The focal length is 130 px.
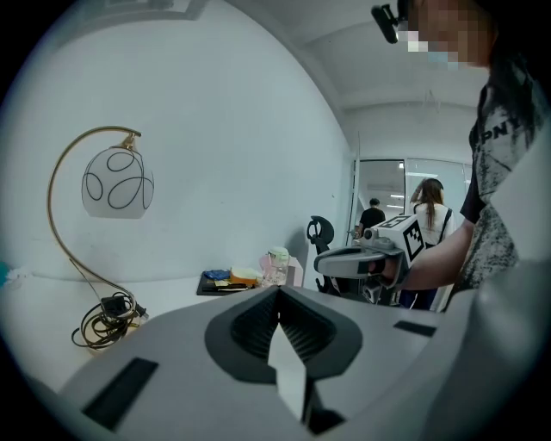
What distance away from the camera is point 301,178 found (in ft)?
2.88

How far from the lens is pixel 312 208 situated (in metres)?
1.03

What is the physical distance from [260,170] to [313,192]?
55.3 cm

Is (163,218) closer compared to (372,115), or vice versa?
(163,218)

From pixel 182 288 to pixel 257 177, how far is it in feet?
1.85

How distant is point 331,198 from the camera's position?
129.6cm

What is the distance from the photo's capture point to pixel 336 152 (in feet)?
4.27

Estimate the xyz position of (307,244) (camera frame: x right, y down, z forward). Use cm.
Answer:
(25.9, 19.9, 106.5)

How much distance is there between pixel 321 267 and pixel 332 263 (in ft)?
0.07

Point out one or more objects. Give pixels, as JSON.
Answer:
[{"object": "lamp", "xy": [117, 183]}]

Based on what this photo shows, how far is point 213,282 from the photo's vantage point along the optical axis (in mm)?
412

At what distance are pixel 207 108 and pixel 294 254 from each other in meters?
0.97

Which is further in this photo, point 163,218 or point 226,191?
point 226,191

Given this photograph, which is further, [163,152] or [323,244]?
[323,244]

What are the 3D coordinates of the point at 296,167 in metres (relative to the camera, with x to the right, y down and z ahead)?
(0.130, -0.353, 0.821)

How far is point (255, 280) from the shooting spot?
0.45 metres

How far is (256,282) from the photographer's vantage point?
454mm

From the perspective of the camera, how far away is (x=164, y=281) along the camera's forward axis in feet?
1.15
